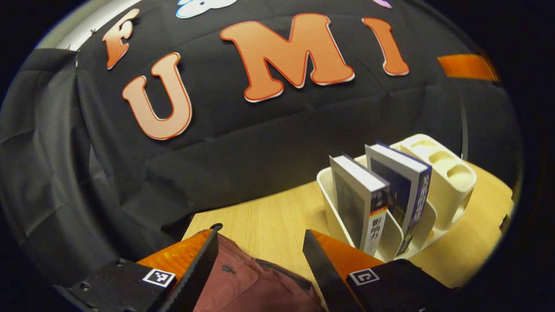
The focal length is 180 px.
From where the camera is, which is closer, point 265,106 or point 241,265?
point 241,265

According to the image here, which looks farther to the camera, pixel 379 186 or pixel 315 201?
pixel 315 201

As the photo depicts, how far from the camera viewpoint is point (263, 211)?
63.7cm

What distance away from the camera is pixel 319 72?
1.650 ft

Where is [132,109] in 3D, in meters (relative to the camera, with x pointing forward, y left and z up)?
(0.498, 0.561, 0.221)

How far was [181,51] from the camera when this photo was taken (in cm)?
43.2

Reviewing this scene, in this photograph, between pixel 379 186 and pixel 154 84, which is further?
pixel 154 84

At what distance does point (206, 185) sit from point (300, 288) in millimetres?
566

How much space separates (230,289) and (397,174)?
0.420 meters

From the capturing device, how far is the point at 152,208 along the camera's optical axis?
0.615 m

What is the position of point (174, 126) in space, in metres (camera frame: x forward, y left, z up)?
(0.548, 0.367, 0.127)

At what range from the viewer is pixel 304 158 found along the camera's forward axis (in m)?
0.657

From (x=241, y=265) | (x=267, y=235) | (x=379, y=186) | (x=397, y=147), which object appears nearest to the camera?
(x=379, y=186)

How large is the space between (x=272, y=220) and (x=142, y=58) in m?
0.854

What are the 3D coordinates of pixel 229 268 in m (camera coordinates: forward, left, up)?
(0.315, 0.102, -0.292)

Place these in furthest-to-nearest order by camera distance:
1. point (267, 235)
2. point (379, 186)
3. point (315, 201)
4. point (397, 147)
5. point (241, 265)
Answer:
point (315, 201) → point (267, 235) → point (397, 147) → point (241, 265) → point (379, 186)

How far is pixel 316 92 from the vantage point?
1.763 feet

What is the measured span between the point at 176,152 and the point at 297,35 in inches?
25.42

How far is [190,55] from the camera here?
1.455ft

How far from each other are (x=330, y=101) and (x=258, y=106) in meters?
0.242

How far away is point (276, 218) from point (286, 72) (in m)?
0.545

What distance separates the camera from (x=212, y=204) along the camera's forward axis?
2.357ft

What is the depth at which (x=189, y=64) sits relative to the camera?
45.6 centimetres
